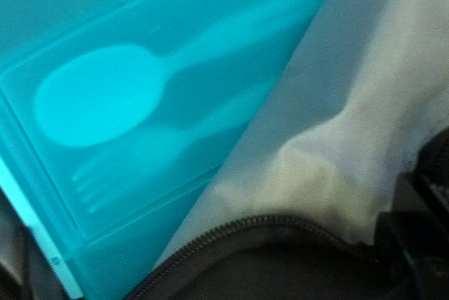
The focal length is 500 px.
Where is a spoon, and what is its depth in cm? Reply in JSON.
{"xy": [98, 96], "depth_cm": 19.3}
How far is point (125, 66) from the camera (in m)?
0.19
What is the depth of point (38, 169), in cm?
19.4
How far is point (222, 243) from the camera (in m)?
0.17
